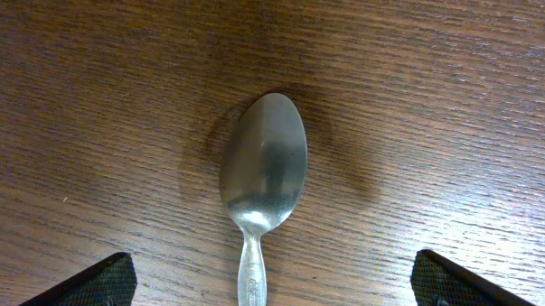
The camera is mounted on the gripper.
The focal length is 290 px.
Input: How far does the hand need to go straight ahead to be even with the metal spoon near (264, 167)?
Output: Close to 10 millimetres.
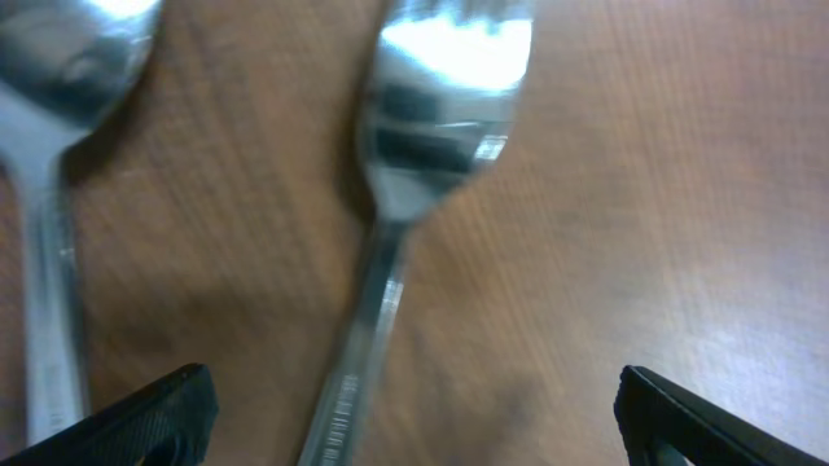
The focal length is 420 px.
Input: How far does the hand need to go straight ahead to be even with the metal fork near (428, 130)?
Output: Close to 15 millimetres.
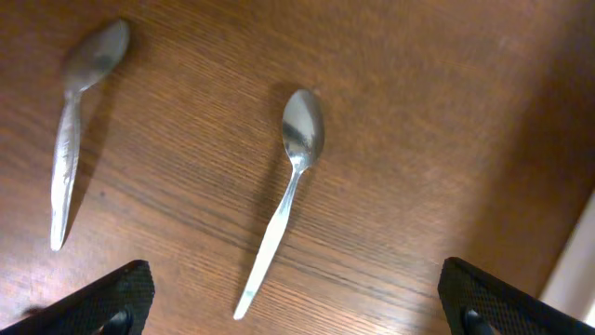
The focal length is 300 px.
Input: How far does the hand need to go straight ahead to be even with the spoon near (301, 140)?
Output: Close to 86 millimetres.
